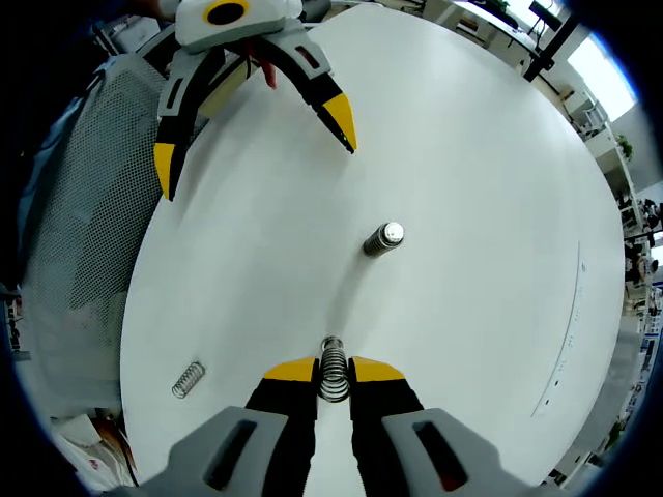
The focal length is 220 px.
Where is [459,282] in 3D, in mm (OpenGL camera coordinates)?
(111, -23, -173)

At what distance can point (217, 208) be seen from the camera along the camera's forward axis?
0.569 feet

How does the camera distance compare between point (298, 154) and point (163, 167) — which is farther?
point (298, 154)

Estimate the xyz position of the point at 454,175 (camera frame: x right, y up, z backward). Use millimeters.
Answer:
(120, 82, -187)

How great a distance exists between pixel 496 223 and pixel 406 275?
0.403 ft

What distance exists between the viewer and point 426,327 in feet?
0.550

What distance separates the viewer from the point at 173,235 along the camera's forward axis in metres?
0.169

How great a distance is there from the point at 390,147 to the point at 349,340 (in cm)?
17.7

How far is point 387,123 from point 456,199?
0.339 feet

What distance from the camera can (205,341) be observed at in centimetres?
15.9

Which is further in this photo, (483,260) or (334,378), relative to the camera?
(483,260)

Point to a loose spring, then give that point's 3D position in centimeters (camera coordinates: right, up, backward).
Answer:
(185,379), at (-14.0, -11.5, -14.5)

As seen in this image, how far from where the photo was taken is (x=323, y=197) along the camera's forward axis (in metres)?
0.178

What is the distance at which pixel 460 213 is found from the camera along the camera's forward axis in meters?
0.182

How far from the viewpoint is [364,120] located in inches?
7.49

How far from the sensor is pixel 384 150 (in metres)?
0.186

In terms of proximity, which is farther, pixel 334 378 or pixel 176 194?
pixel 176 194

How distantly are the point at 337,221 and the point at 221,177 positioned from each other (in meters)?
0.119
